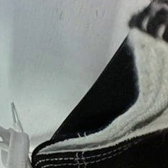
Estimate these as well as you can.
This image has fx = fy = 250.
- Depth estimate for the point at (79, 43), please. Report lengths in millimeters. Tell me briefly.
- In camera coordinates, the point at (79, 43) has a depth of 143 mm.
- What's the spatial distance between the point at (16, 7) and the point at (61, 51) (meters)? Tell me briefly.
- The straight-line distance between the point at (16, 7) and the point at (61, 51) is 0.062 m.
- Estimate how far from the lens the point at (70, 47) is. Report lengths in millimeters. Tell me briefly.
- In this image, the depth of the point at (70, 47) is roughly 149 mm.
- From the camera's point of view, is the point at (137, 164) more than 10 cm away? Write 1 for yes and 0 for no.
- 0
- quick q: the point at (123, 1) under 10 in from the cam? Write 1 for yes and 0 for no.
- 1
